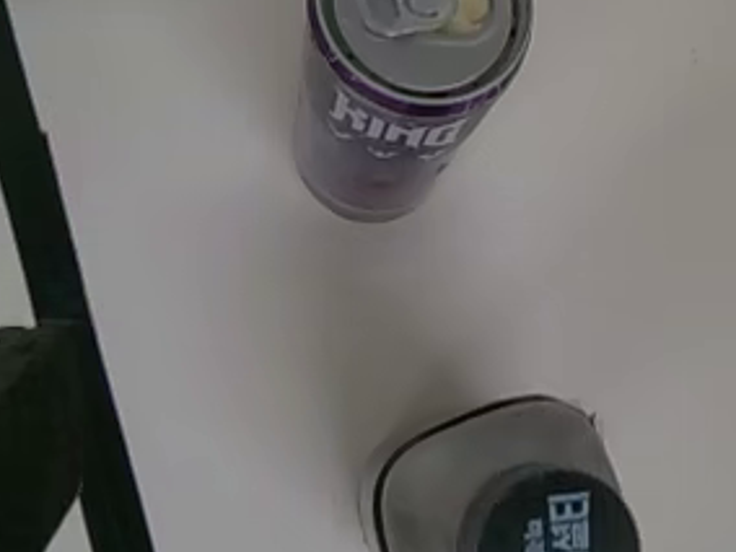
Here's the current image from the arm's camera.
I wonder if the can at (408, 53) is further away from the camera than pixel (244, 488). no
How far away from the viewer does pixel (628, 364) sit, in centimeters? 39.8 cm
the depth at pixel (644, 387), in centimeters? 39.7 cm
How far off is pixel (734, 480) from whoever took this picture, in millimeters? 395 mm
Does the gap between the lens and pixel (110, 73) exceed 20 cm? yes
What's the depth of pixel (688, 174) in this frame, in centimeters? 41.1 cm
